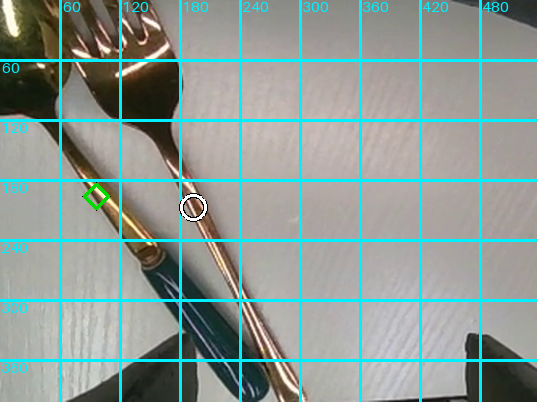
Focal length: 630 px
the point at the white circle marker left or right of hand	left
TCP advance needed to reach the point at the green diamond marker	5.0 centimeters
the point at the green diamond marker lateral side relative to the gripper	left
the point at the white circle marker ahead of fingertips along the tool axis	5.8 centimeters
